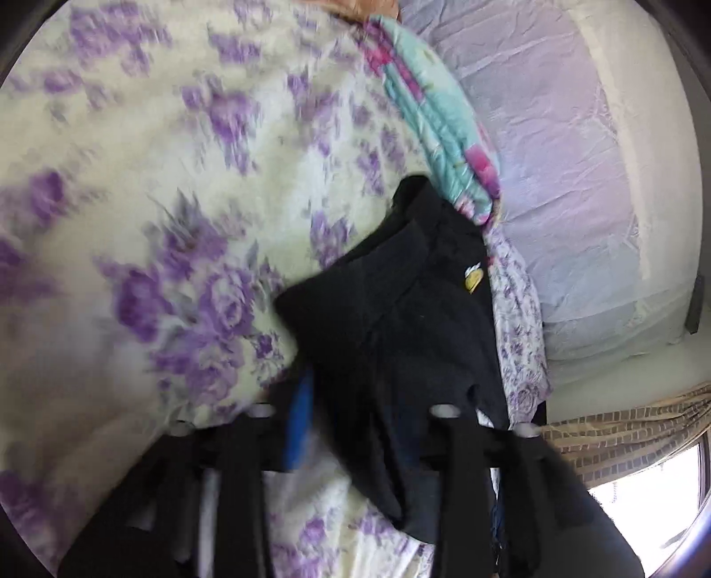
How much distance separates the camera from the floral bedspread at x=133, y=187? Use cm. 5.8
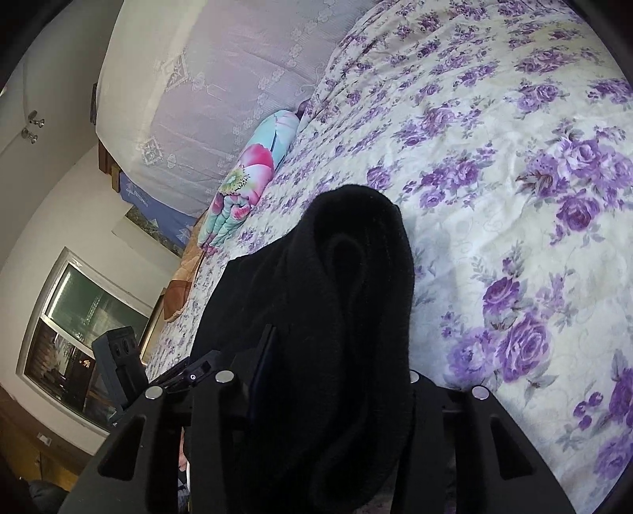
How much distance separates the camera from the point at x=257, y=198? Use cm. 57.2
